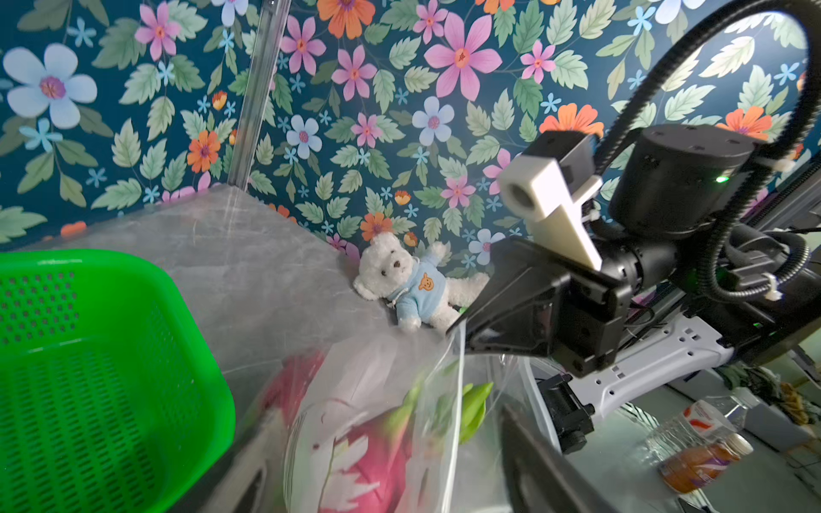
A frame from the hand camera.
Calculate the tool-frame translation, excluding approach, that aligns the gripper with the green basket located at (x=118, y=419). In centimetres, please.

28 to the left; 18 down

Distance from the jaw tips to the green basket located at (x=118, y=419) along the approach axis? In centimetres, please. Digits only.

13

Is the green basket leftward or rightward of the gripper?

left

